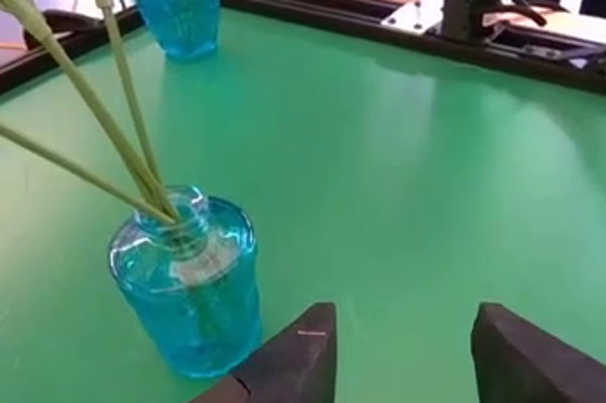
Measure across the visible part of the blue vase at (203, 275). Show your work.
Physical size ≈ 6.4 cm
Edges: (139, 316), (254, 244)
Apparent size = √((254 - 139)² + (316 - 244)²) = 136 px
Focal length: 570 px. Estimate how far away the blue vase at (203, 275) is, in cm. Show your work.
Depth = focal length × physical size / apparent size = 570 × 6.4 / 136 = 26.8 cm
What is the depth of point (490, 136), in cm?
47.9
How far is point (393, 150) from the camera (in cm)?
46.9
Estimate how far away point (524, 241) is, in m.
0.381
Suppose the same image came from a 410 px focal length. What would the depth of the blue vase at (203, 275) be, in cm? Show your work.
Depth = focal length × physical size / apparent size = 410 × 6.4 / 136 = 19.3 cm
